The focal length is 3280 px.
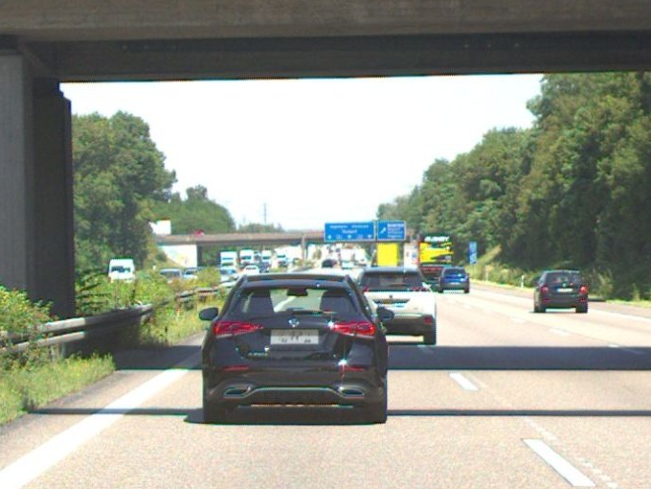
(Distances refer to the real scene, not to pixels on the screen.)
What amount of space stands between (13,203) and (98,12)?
3.07 metres

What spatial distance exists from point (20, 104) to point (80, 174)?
26.1ft

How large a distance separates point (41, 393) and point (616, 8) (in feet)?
59.5

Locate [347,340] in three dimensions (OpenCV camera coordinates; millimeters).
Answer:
(188, 852, 29121)

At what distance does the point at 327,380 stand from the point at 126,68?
92.2 feet

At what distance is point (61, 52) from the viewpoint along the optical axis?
2079 inches

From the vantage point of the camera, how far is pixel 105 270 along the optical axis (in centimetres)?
6069

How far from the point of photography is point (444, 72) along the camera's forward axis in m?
57.8

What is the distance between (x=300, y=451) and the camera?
26.6 metres

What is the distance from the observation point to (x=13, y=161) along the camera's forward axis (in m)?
48.7

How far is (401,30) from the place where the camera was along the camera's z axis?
164 ft

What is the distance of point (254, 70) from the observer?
56.8m

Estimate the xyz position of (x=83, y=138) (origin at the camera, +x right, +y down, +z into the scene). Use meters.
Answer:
(-4.17, -1.81, 56.61)

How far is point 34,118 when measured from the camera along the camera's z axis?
48693 millimetres

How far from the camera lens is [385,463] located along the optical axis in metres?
25.0

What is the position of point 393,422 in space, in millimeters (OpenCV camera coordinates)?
(623, 1608, 29800)
